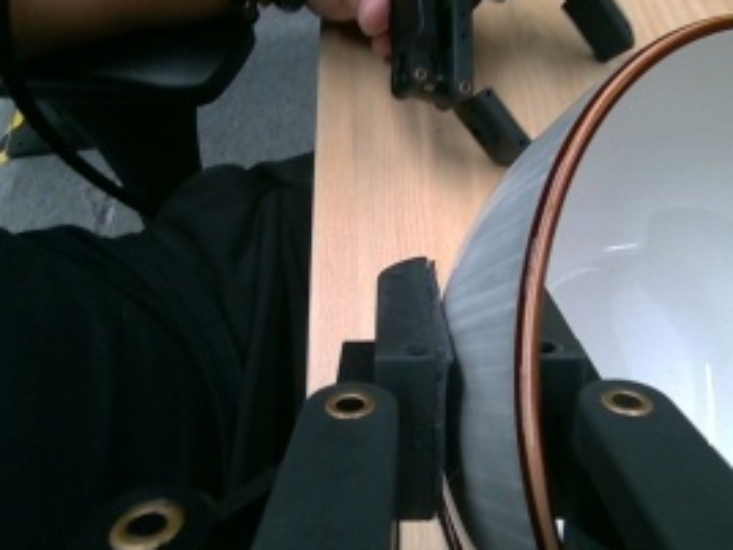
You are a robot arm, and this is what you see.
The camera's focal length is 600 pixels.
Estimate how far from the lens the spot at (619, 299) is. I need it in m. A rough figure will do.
About 0.15 meters
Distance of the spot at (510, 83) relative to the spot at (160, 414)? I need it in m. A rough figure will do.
About 0.24 meters
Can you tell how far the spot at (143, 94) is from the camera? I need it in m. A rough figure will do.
About 0.37 meters
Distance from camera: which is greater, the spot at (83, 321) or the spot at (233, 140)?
The spot at (233, 140)
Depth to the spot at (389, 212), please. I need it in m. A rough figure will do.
About 0.28 meters
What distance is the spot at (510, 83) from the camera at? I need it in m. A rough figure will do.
About 0.32 meters
